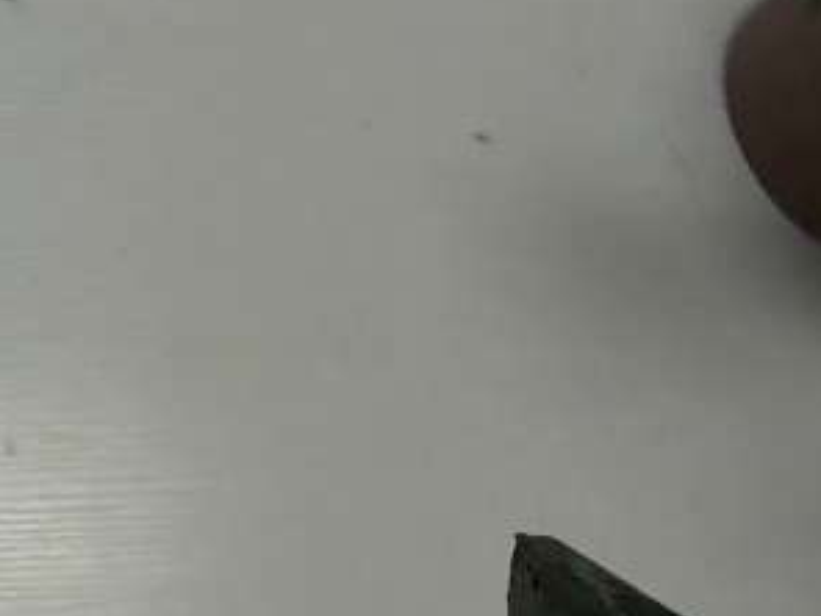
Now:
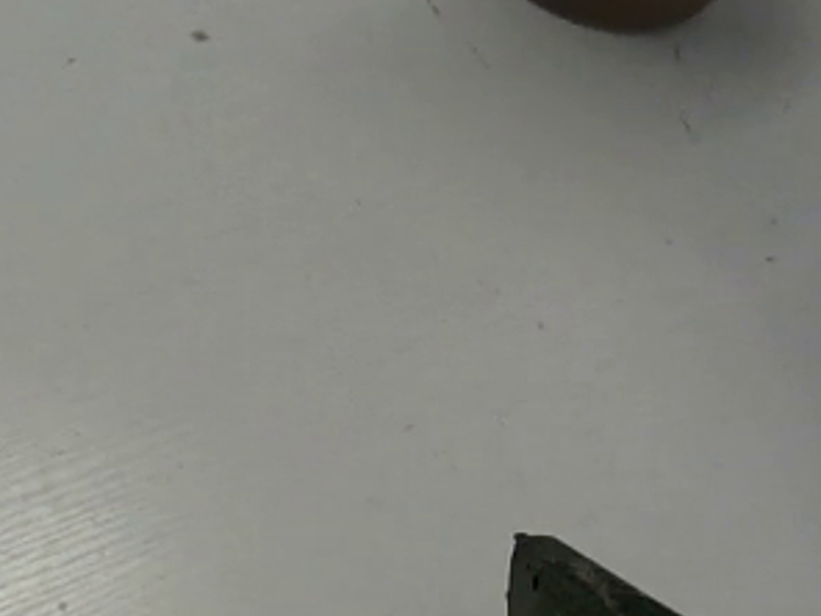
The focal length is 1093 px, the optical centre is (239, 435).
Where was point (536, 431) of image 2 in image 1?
[659, 584]
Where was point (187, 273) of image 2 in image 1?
[405, 340]
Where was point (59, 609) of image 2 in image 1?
[212, 592]
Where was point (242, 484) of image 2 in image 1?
[396, 540]
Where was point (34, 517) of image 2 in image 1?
[216, 506]
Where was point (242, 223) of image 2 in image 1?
[465, 312]
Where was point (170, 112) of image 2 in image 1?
[433, 194]
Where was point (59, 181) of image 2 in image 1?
[323, 223]
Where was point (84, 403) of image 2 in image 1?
[286, 423]
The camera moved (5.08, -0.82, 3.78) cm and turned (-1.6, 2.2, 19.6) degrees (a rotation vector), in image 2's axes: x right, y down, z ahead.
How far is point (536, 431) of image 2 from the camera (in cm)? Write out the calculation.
Match in image 1: (659, 584)
Lens distortion: small
Corrected for the turn = (659, 584) rotated by (1.6, -2.2, -19.6) degrees = (632, 412)
Parallax in x = 632 - 536 = 96 px
Pixels from centre = 632 - 239 = 393 px
Depth = (focal length · move right - pixels from centre · move ahead) / parallax = (1093 · 5.08 - 393 · 3.78) / 96 = (5552.44 - 1485.54) / 96 = 4066.9 / 96 = 42.4 cm
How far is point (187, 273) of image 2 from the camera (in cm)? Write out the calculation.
Match in image 1: (405, 340)
Lens distortion: small
Corrected for the turn = (405, 340) rotated by (1.6, -2.2, -19.6) degrees = (317, 267)
Parallax in x = 317 - 187 = 130 px
Pixels from centre = 317 - 239 = 78 px
Depth = (focal length · move right - pixels from centre · move ahead) / parallax = (1093 · 5.08 - 78 · 3.78) / 130 = (5552.44 - 294.84) / 130 = 5257.6 / 130 = 40.4 cm
